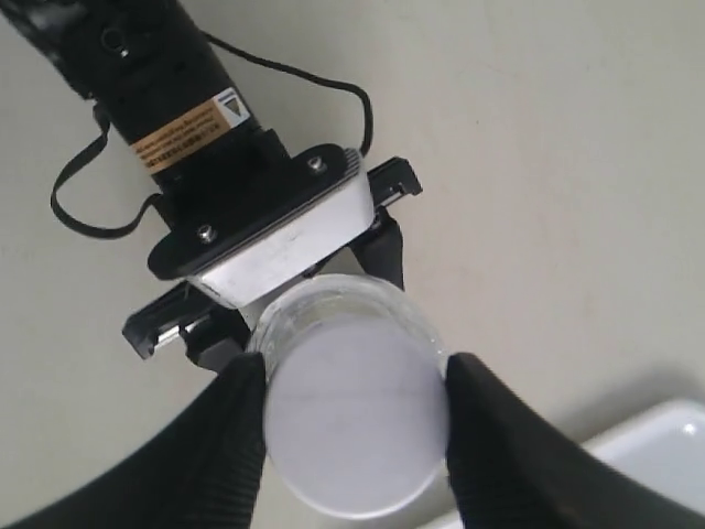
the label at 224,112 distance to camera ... 244 mm.
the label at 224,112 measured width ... 16 mm.
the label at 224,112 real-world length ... 53 mm.
